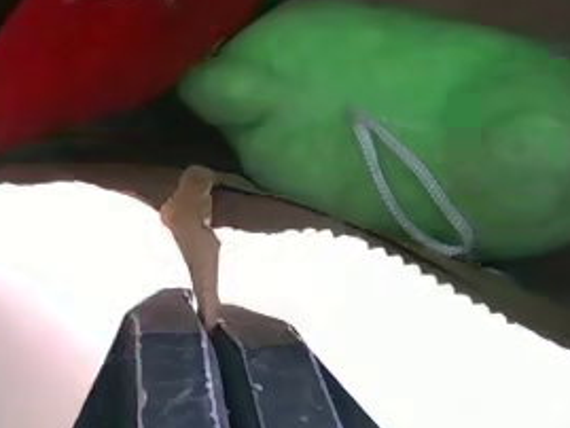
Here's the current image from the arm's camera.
The distance between the lens and pixel (153,380) is 7.0 cm.
The distance between the lens and pixel (206,354) is 7.4 cm.
Between pixel (164,348) and pixel (418,37), the nearer to the camera turns out to be pixel (164,348).
